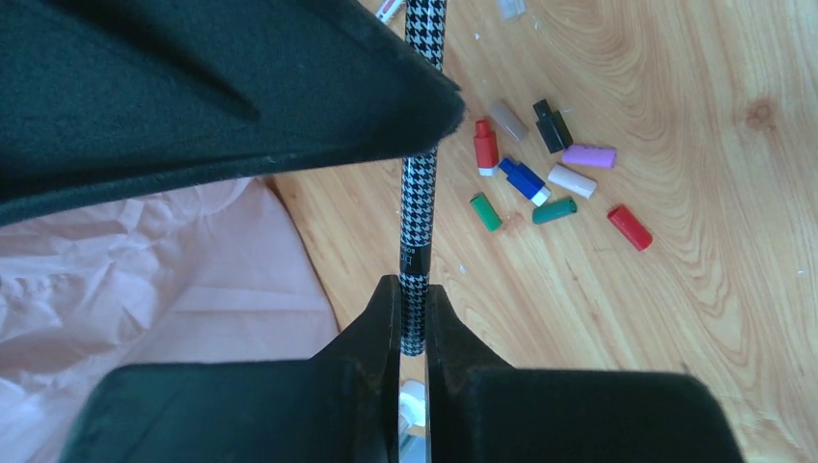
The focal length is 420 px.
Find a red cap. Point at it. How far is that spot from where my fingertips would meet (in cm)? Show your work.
Where the fingertips would meet: pixel (414, 287), depth ~ 14.9 cm
Red cap: pixel (632, 229), depth ~ 26.7 cm
Forward = object depth - fingertip depth = 26.7 - 14.9 = 11.8 cm
Right of the fingertips ~ 14.0 cm
Down from the fingertips ~ -2.3 cm
Distance = sqrt(forward**2 + right**2 + down**2) = sqrt(11.8**2 + 14.0**2 + (-2.3)**2) = 18.5 cm
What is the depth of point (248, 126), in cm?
6.8
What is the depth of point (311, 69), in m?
0.065
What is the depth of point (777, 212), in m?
0.222
